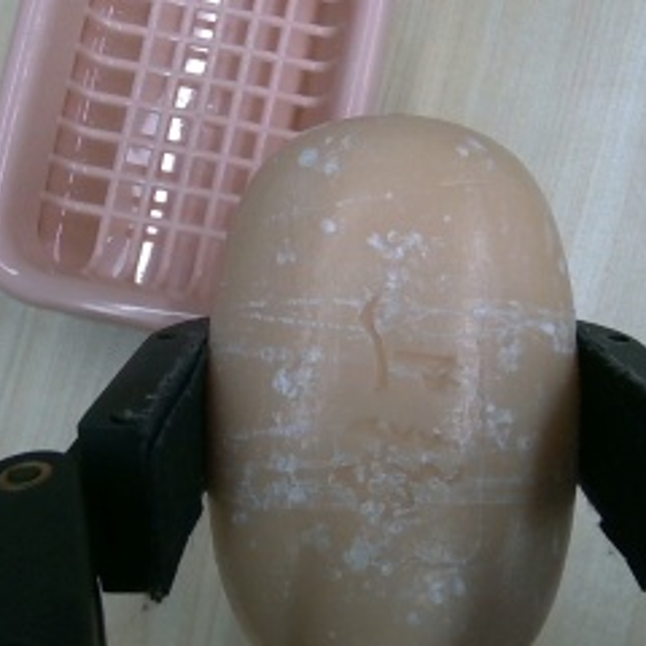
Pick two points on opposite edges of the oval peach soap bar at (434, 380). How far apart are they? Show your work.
True span: about 5.2 cm
Edge pixels: (211, 380), (577, 380)
Span in pixels = 577 - 211 = 366 px
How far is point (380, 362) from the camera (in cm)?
7.3
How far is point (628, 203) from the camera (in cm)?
16.8
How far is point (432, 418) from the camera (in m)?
0.072
